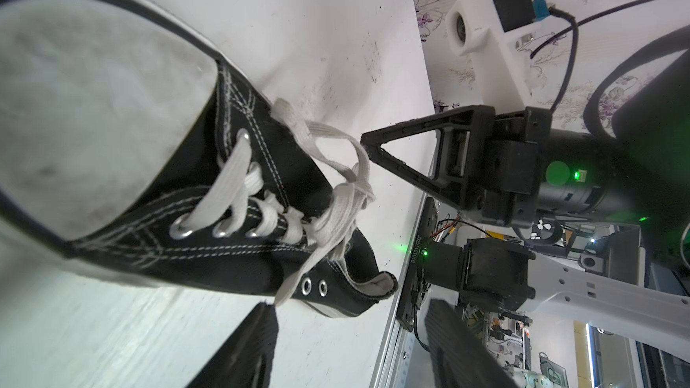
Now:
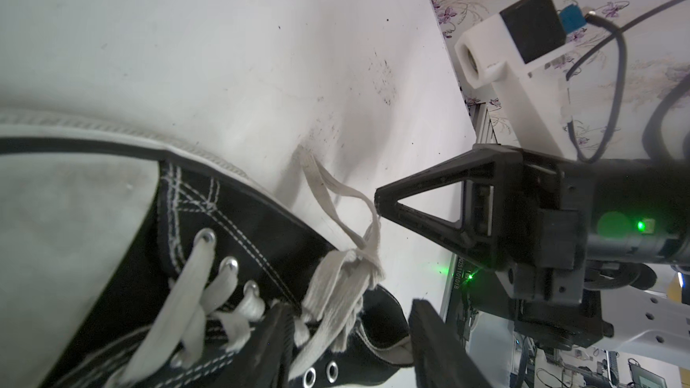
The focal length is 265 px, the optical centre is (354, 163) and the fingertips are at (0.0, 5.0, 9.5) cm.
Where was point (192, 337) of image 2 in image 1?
[238, 206]
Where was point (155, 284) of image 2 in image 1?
[206, 161]
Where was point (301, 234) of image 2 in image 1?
[305, 162]
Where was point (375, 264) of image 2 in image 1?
[366, 192]
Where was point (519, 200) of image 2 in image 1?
[490, 144]
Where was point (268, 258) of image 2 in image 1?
[281, 177]
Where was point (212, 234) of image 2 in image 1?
[248, 136]
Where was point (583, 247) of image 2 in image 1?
[539, 178]
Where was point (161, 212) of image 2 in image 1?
[219, 99]
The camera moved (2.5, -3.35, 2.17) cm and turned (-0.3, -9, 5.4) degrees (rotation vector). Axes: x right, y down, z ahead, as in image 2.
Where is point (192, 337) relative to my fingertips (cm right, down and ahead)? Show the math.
Match in image 1: (238, 206)
Lens distortion: small
With the camera's turn undone = (238, 206) rotated by (0.3, 9, -5.4) degrees = (289, 211)
Disparity in y = 211 - 337 = -126 px
Pixels from centre = 211 - 163 = 48 px
Depth = (focal length * move down - pixels from centre * move ahead) / disparity = (265 * (-3.35) - 48 * 2.17) / (-126) = (-887.75 - 104.16) / (-126) = -991.91 / (-126) = 7.9 cm
Right of the camera: about -4.8 cm
Down from the camera: about 4.9 cm
Offset = (right, down, depth) - fingertips = (-4.8, 4.9, 7.9) - (0.0, 5.0, 9.5) = (-4.8, -0.1, -1.6) cm
If I closed now, would that point be between the fingertips? maybe
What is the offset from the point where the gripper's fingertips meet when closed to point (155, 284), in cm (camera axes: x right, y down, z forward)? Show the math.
Match in image 1: (206, 161)
Lens distortion: small
With the camera's turn undone = (206, 161) rotated by (0.3, 9, -5.4) degrees = (257, 171)
Disparity in y = 171 - 284 = -113 px
Pixels from centre = 171 - 163 = 8 px
Depth = (focal length * move down - pixels from centre * move ahead) / disparity = (265 * (-3.35) - 8 * 2.17) / (-113) = (-887.75 - 17.36) / (-113) = -905.11 / (-113) = 8.0 cm
Right of the camera: about -6.0 cm
Down from the camera: about 3.4 cm
Offset = (right, down, depth) - fingertips = (-6.0, 3.4, 8.0) - (0.0, 5.0, 9.5) = (-6.0, -1.6, -1.5) cm
If I closed now, would that point be between the fingertips? no
